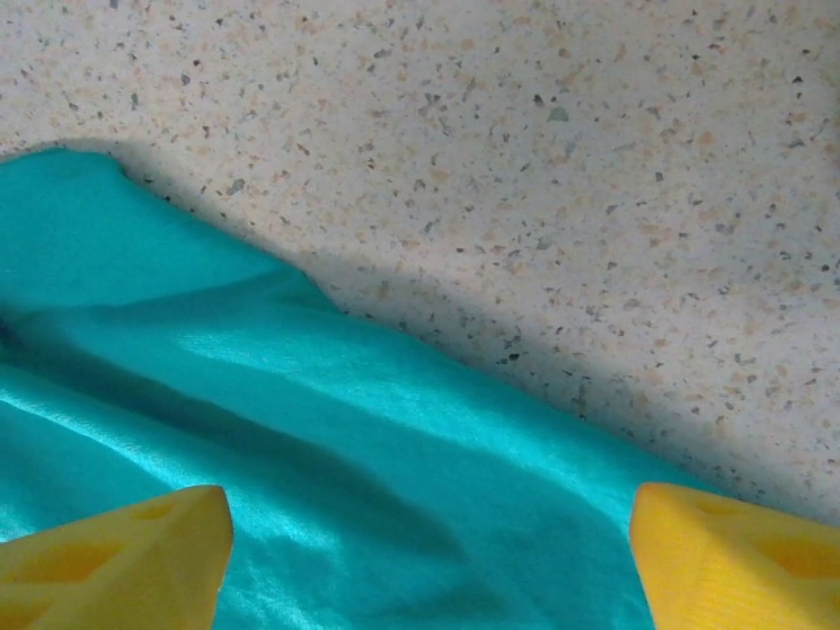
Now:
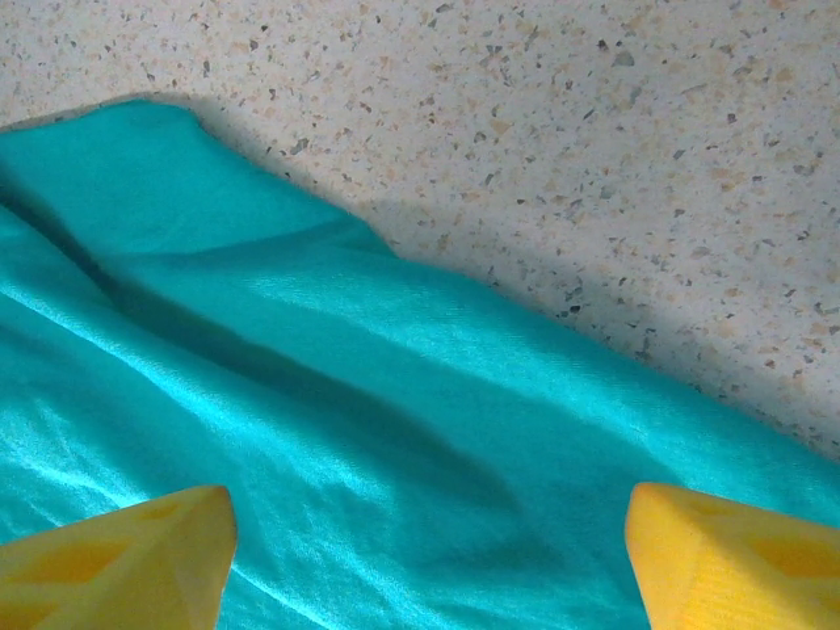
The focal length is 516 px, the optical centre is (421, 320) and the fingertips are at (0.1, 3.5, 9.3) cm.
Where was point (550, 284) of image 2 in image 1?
[489, 332]
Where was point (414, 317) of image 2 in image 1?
[354, 374]
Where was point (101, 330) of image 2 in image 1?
[21, 390]
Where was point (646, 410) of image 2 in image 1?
[581, 463]
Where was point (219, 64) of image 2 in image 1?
[149, 98]
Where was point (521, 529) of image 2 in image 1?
[465, 577]
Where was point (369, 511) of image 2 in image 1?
[314, 564]
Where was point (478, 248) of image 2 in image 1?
[419, 295]
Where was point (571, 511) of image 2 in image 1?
[513, 557]
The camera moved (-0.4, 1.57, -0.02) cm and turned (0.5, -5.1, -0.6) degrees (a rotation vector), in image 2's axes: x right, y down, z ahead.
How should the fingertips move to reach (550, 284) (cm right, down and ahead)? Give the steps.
Match in image 1: (489, 332)
Lens distortion: small
With the camera's turn undone = (489, 332) rotated by (-0.5, 5.1, 0.6) degrees = (536, 338)
Parallax in y = 338 - 284 = 54 px
Pixels from centre = 338 - 320 = 18 px
Depth = (focal length * move down - pixels from centre * move ahead) / parallax = (516 * 1.57 - 18 * (-0.02)) / 54 = (810.12 - (-0.36)) / 54 = 810.48 / 54 = 15.0 cm
Right of the camera = (x - centre x) * depth / focal length = (550 - 421) * 15.0 / 516 = 3.8 cm
Down from the camera = (y - centre y) * depth / focal length = (284 - 320) * 15.0 / 516 = -1.0 cm
From the fingertips = (right, down, depth) - fingertips = (3.8, -1.0, 15.0) - (0.1, 3.5, 9.3) = (3.7, -4.5, 5.7) cm
Between the fingers? no
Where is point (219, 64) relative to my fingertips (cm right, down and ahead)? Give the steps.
Match in image 1: (149, 98)
Lens distortion: small
With the camera's turn undone = (149, 98) rotated by (-0.5, 5.1, 0.6) degrees = (208, 110)
Parallax in y = 110 - 64 = 46 px
Pixels from centre = 110 - 320 = -210 px
Depth = (focal length * move down - pixels from centre * move ahead) / parallax = (516 * 1.57 - (-210) * (-0.02)) / 46 = (810.12 - 4.2) / 46 = 805.92 / 46 = 17.5 cm
Right of the camera = (x - centre x) * depth / focal length = (219 - 421) * 17.5 / 516 = -6.9 cm
Down from the camera = (y - centre y) * depth / focal length = (64 - 320) * 17.5 / 516 = -8.7 cm
From the fingertips = (right, down, depth) - fingertips = (-6.9, -8.7, 17.5) - (0.1, 3.5, 9.3) = (-7.0, -12.2, 8.2) cm
Between the fingers? no
